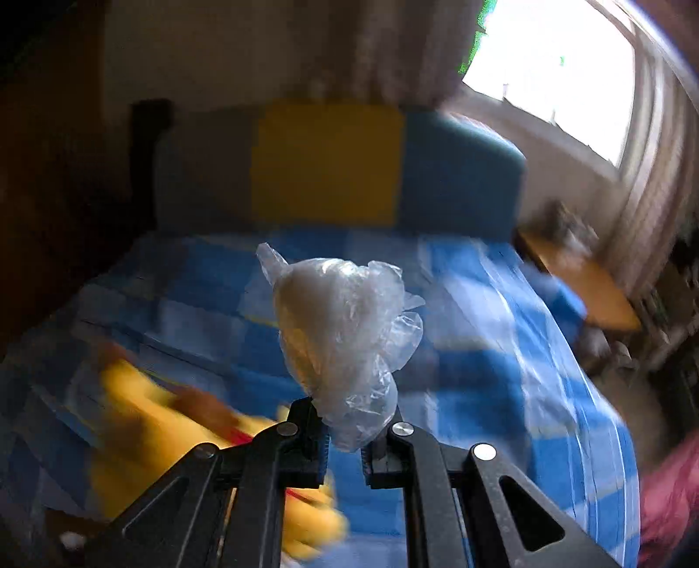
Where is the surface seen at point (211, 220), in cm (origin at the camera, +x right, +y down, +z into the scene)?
(-38.2, -24.3, 68.4)

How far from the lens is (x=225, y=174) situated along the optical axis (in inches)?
24.54

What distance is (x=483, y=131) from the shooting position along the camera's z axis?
575mm

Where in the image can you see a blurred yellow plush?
(144, 420)

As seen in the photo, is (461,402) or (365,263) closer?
(461,402)

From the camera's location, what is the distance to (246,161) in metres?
0.609

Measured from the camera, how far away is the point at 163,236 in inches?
24.21

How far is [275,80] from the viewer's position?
0.616 metres

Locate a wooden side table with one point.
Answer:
(586, 280)

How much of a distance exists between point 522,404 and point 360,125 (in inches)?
27.47

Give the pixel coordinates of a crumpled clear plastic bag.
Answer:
(341, 332)

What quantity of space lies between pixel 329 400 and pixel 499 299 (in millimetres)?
536

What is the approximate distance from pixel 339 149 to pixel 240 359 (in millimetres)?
534

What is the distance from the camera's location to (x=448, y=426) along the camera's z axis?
1.204 feet

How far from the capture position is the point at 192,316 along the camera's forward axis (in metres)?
0.439

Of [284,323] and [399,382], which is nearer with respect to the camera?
[284,323]

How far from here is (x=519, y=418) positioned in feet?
1.120

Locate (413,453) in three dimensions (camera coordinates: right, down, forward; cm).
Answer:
(2.0, 4.2, 6.7)

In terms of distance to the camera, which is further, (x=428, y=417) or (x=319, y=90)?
(x=319, y=90)

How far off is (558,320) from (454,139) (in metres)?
0.578
